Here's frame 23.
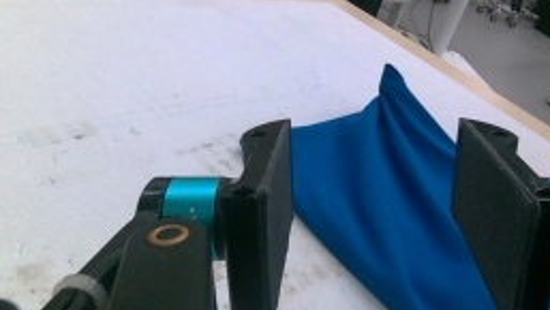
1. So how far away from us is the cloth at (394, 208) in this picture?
approximately 30.4cm
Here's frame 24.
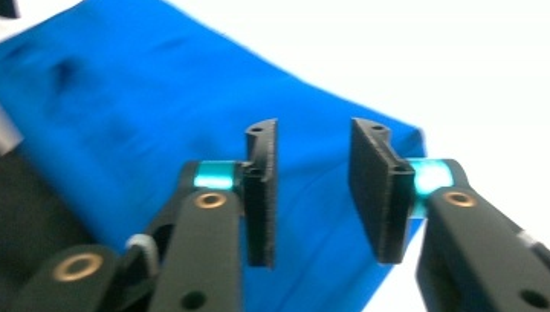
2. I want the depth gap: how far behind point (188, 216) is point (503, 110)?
approximately 15.7cm
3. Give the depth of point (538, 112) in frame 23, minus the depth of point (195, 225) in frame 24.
233.6cm
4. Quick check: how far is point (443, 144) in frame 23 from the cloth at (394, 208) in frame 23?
approximately 10.5cm
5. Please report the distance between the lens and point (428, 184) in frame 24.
approximately 7.8cm
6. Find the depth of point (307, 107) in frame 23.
approximately 39.1cm
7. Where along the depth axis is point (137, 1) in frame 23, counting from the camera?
approximately 47.7cm
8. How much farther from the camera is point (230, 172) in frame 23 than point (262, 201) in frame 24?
21.5cm
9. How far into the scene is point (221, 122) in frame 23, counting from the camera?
approximately 34.0cm
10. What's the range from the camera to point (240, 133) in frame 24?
approximately 24.5cm
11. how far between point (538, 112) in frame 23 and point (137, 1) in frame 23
approximately 249.2cm
